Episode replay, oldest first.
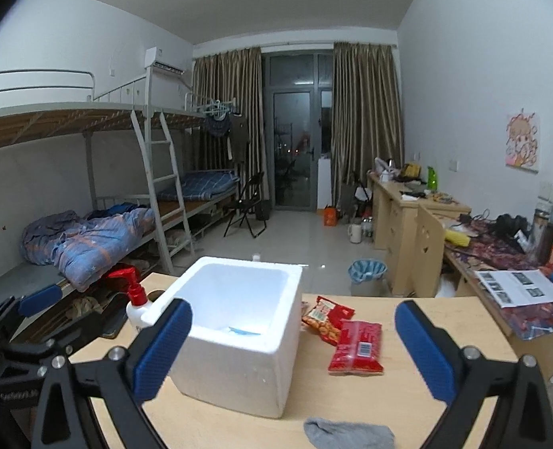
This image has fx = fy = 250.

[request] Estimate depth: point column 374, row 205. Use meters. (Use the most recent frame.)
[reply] Approx. 2.6 m
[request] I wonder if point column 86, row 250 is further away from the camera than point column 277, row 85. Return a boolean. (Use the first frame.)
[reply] False
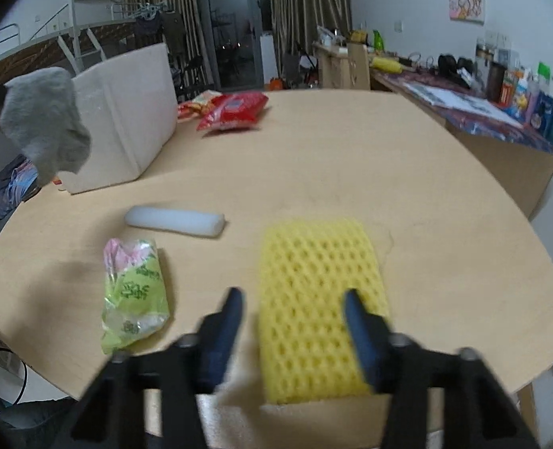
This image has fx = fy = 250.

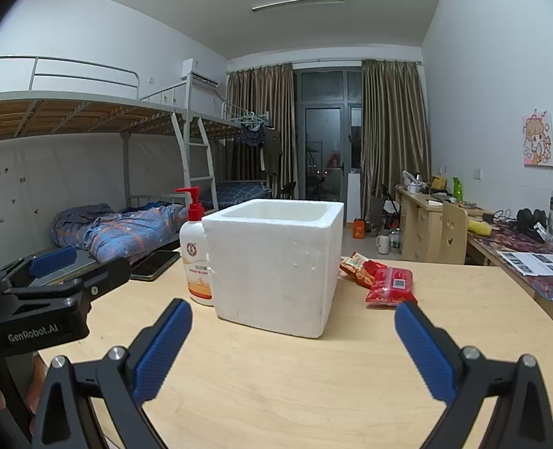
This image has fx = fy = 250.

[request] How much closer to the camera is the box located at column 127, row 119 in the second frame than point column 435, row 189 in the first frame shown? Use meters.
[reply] 1.7 m
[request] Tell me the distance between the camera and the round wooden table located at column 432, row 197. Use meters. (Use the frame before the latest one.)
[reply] Approx. 0.2 m
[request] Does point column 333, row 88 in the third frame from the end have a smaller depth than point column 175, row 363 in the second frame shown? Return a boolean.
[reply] False
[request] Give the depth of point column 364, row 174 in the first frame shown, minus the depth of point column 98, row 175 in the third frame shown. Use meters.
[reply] 1.4 m
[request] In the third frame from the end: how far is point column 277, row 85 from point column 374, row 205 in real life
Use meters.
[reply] Approx. 2.4 m
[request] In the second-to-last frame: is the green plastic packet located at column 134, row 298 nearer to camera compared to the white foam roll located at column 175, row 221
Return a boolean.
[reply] True
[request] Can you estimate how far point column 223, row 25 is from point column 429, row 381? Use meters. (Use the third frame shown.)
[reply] Approx. 4.0 m
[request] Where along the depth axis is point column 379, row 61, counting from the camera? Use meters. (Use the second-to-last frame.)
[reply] Approx. 0.7 m
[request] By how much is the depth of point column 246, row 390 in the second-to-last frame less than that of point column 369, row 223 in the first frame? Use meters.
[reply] 2.6 m
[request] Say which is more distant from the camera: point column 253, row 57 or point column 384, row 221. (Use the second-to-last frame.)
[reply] Point column 253, row 57
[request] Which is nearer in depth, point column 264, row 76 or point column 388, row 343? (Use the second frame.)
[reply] Point column 388, row 343
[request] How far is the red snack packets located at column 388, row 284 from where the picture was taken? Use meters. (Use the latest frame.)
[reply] Approx. 0.4 m
